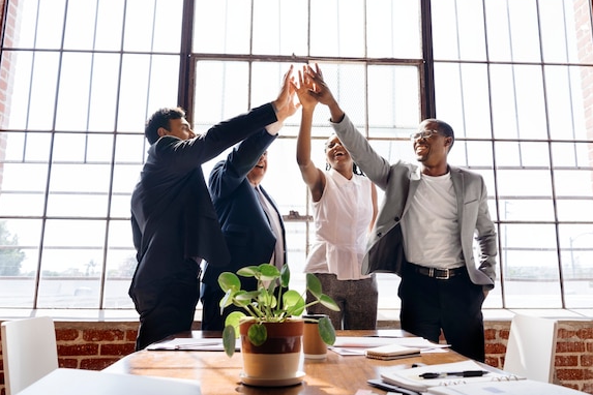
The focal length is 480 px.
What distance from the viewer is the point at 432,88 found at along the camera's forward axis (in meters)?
3.17

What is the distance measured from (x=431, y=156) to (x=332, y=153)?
491mm

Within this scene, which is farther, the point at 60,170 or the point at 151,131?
the point at 60,170

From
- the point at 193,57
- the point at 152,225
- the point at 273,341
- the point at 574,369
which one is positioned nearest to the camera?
the point at 273,341

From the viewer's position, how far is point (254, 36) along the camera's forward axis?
3226mm

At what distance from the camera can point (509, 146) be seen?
317 centimetres

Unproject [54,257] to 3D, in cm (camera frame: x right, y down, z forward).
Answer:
(-145, 36, 291)

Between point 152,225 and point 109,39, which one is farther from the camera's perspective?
point 109,39

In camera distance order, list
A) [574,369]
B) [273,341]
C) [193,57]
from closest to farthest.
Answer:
[273,341] < [574,369] < [193,57]

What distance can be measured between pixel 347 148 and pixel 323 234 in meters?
0.41

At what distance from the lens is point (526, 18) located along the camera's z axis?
11.1 feet

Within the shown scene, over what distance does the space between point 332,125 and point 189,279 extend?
2.98 feet

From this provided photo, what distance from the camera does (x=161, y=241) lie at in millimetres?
1855

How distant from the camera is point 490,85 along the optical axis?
325cm

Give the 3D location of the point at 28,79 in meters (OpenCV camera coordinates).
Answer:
(-1.73, -0.76, 3.15)

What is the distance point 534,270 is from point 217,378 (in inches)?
103

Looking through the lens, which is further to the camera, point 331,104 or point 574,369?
point 574,369

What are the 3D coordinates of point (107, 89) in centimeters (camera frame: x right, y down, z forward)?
(-122, -70, 315)

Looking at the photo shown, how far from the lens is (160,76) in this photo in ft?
10.4

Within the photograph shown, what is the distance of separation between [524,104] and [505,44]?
1.47 ft

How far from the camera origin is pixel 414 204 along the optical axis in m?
2.28

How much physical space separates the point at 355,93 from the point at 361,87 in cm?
6

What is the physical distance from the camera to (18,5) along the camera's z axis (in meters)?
3.26
